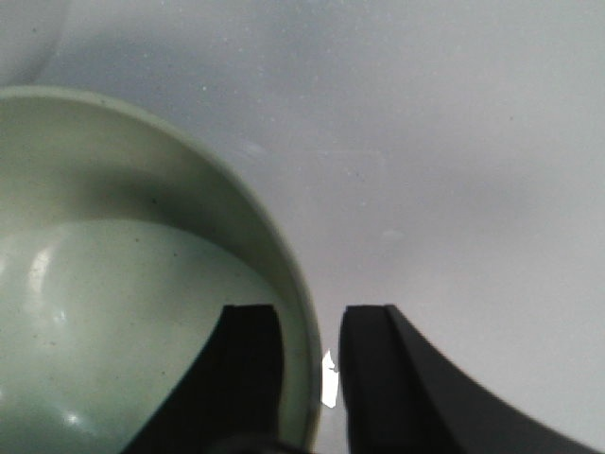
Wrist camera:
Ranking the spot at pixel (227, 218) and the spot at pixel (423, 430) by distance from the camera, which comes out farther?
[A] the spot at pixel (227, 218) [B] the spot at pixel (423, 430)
[A]
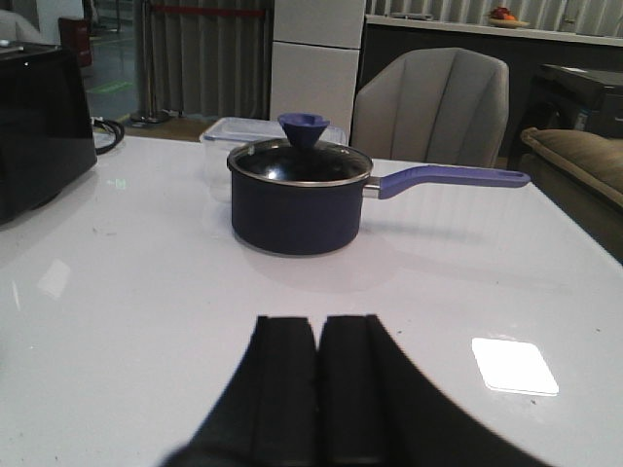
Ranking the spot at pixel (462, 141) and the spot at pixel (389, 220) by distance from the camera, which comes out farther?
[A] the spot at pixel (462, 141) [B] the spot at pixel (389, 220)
[A]
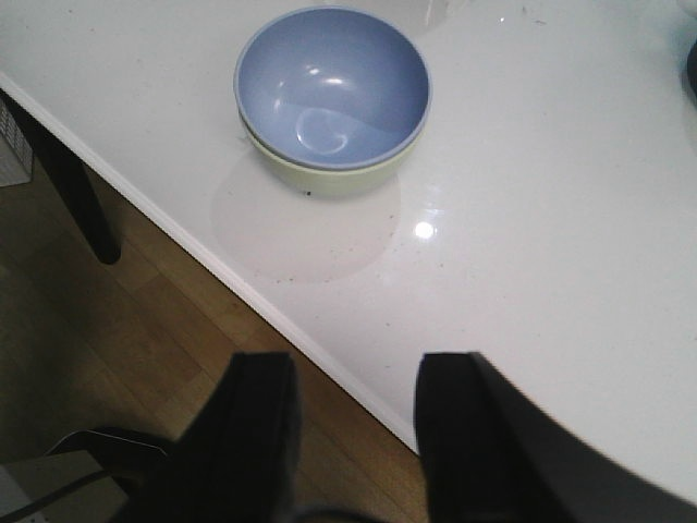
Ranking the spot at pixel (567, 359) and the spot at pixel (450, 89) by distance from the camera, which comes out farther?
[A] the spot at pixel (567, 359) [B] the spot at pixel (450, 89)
[B]
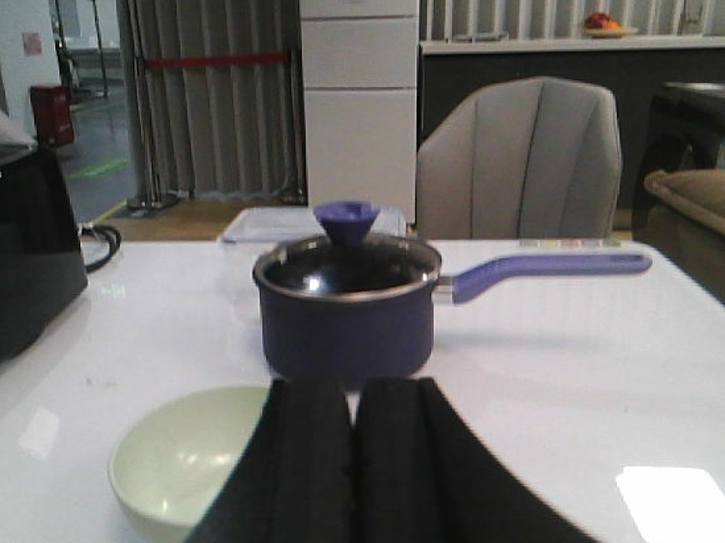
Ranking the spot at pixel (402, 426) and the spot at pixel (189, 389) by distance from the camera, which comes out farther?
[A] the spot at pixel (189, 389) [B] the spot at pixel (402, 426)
[A]
